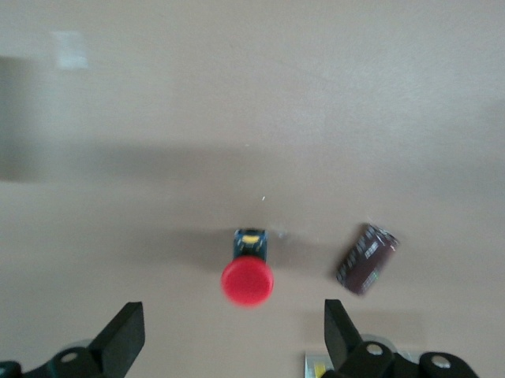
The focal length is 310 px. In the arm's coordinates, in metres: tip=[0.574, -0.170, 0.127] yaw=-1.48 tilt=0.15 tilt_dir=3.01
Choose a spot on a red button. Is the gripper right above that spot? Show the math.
Red button: pixel (248, 277)
Going straight down, the gripper lands at: (245, 242)
Gap right in the image: about 0.003 m
Gap up in the image: about -0.015 m
Image right, in the arm's axes = (cos(yaw), sin(yaw)) = (cos(-1.48), sin(-1.48)) = (0.091, -0.996)
Image up, in the arm's axes = (-sin(yaw), cos(yaw)) = (0.996, 0.091)
Move = gap right * image right + gap up * image up = 0.003 * (0.091, -0.996) + (-0.015) * (0.996, 0.091) = (-0.015, -0.004) m
Goal = tip + move = (0.574, -0.170) + (-0.015, -0.004) = (0.559, -0.174) m
Distance to move = sqrt((-0.015)^2 + (-0.004)^2) = 0.016 m
Lined up (within 0.02 m)? 0.016 < 0.02, so yes
